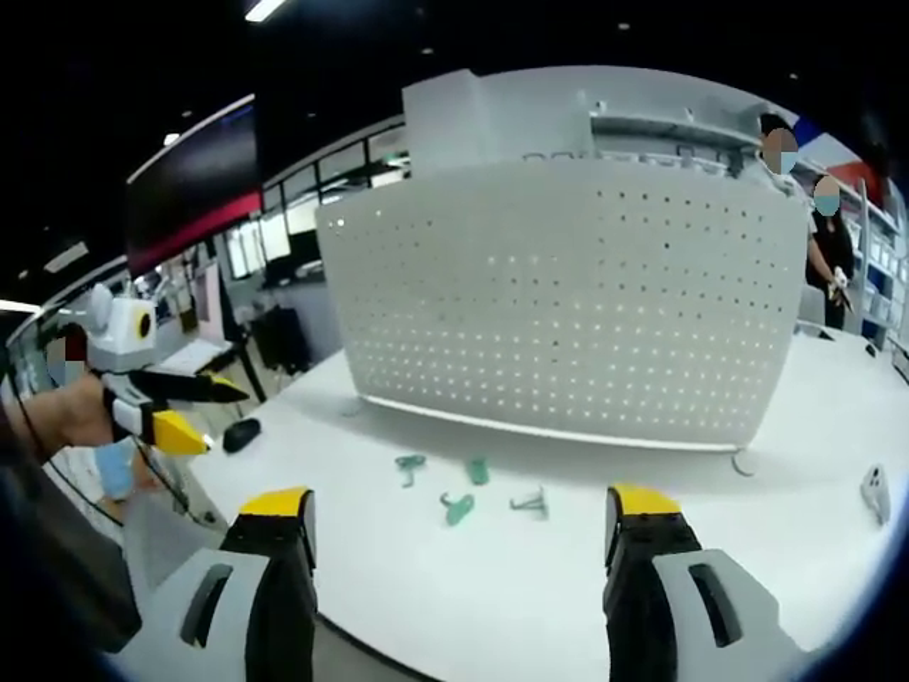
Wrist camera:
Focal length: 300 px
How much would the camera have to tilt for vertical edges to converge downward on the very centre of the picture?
66°
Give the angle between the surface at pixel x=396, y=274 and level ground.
90°
